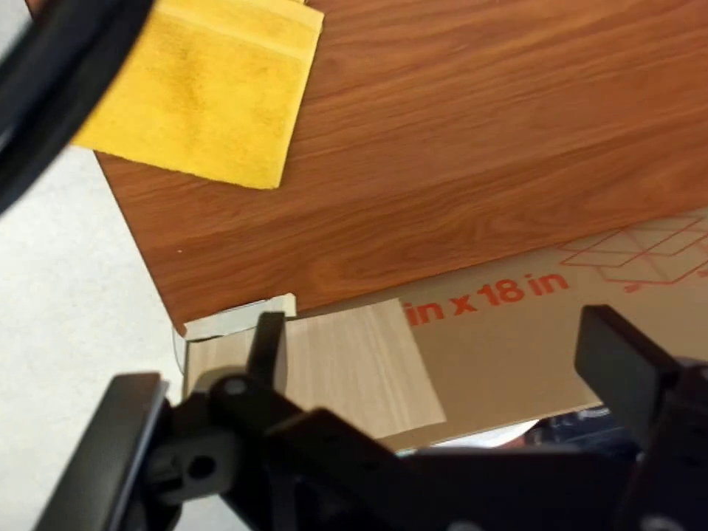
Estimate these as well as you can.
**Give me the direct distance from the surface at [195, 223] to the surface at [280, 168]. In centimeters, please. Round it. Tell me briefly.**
A string stretched from the surface at [195, 223] to the surface at [280, 168] would measure 9 cm.

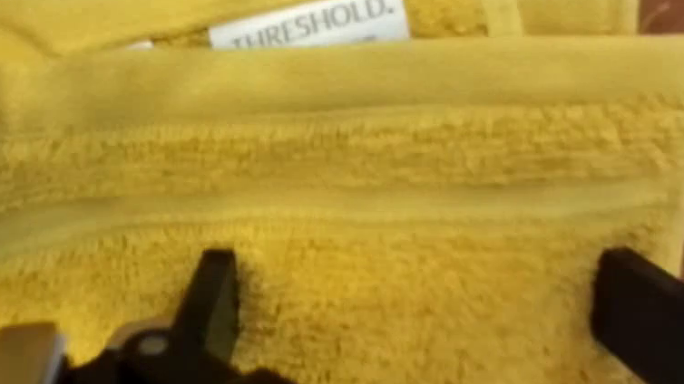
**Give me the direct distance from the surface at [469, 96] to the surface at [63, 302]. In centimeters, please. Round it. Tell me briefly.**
A string stretched from the surface at [469, 96] to the surface at [63, 302] would measure 10 cm.

